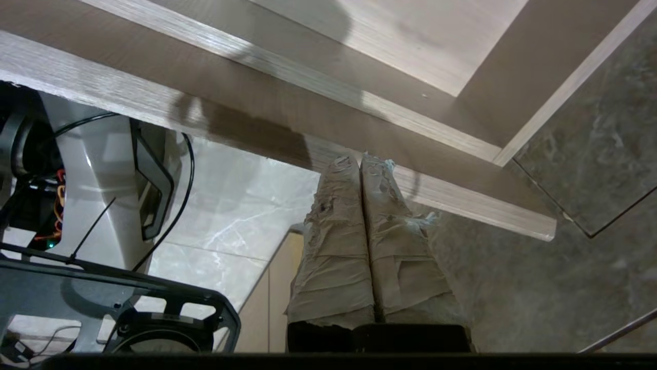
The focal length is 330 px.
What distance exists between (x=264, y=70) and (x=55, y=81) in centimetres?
12.9

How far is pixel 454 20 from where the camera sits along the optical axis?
1.177 feet

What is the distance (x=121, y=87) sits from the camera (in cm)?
17.7

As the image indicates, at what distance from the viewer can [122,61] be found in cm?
18.3

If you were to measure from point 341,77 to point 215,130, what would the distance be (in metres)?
0.129

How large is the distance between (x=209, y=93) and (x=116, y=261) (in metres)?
0.464

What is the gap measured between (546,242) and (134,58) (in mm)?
452

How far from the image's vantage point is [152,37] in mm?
216

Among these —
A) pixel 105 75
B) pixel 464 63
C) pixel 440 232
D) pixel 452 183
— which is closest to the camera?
pixel 105 75

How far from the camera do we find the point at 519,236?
0.432 meters

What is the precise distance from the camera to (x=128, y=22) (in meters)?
0.217

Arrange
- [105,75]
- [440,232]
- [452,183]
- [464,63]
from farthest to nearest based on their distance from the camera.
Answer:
[440,232]
[464,63]
[452,183]
[105,75]

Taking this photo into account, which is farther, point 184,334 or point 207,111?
point 184,334

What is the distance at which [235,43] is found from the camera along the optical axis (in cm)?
24.5

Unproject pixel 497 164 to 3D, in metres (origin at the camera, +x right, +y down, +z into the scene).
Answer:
(0.176, -0.023, 0.345)

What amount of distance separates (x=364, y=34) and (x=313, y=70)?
12.8 centimetres

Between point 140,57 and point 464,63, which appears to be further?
point 464,63

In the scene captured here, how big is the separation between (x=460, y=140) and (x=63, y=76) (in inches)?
12.09

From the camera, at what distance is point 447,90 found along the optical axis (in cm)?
41.0

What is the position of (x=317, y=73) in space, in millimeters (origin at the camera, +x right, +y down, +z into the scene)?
(-9, -91, 266)

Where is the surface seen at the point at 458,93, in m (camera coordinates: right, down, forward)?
(0.163, -0.117, 0.414)

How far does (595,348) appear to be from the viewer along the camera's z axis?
0.323 m

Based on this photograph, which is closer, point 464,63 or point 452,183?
point 452,183
